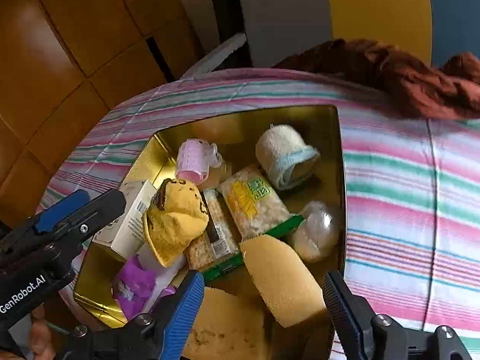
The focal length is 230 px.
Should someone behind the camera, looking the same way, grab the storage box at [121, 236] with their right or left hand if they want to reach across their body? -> right
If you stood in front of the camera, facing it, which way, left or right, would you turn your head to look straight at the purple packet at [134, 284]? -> right
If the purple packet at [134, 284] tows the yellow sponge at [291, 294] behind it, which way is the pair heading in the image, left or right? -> left
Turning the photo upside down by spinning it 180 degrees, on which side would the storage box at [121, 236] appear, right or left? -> right
